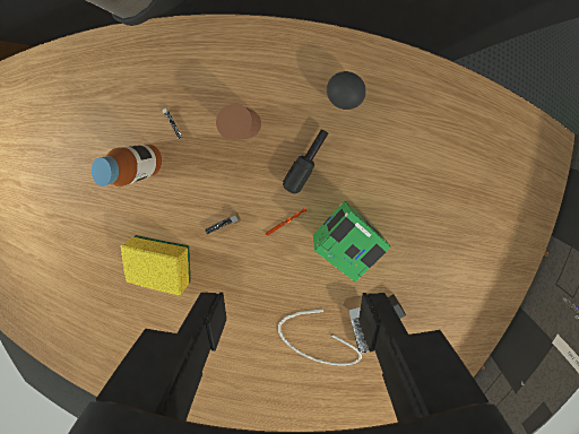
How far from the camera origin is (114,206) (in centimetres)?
33.2

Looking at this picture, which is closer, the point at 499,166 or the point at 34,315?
the point at 499,166

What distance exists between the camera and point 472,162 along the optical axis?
28.9 centimetres

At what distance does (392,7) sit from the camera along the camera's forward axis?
49.9cm

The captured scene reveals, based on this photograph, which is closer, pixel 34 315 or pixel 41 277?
pixel 41 277

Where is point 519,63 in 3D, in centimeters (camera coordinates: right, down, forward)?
(130.0, -86.6, 90.4)

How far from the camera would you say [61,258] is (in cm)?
37.0

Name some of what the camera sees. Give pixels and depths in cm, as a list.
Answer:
- box (350, 242): 27.9 cm
- bottle (127, 165): 23.9 cm
- ball (346, 90): 23.7 cm
- cylinder (238, 122): 23.5 cm
- bolt (231, 219): 31.6 cm
- screwdriver (303, 166): 28.3 cm

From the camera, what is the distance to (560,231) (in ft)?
1.013

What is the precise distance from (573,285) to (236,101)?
0.611m

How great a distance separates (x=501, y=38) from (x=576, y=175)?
0.424 metres

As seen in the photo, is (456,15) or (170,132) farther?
(456,15)

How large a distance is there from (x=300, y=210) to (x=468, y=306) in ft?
1.094

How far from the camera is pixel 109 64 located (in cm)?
26.8

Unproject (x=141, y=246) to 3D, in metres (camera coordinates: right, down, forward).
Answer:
(-0.197, 0.040, 0.314)

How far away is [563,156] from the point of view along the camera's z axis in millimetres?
268

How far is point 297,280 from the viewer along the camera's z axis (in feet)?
1.152

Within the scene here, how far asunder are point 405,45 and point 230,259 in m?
0.357
